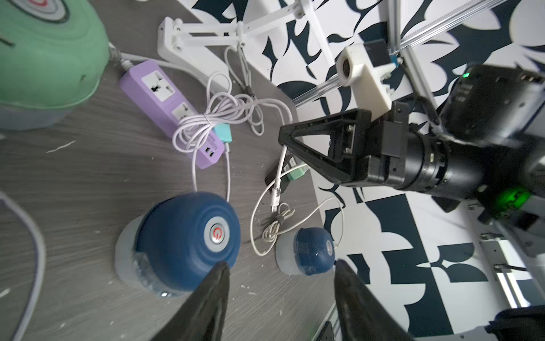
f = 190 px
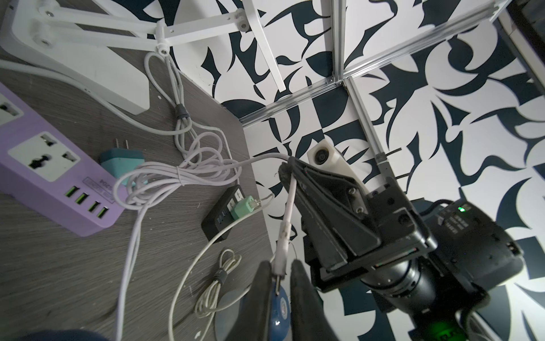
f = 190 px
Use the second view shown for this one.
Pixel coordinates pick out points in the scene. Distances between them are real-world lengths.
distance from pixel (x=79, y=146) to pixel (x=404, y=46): 85.2 cm
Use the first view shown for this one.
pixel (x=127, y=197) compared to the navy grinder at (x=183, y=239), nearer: the navy grinder at (x=183, y=239)
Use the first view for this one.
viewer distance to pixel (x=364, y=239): 71.0 cm
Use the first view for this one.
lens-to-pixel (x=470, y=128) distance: 15.6 cm
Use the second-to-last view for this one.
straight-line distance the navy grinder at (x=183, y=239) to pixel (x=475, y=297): 81.5 cm
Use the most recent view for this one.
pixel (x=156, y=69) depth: 38.9 cm
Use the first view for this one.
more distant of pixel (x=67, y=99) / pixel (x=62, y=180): pixel (x=62, y=180)
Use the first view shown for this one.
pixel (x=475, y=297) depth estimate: 54.7 cm
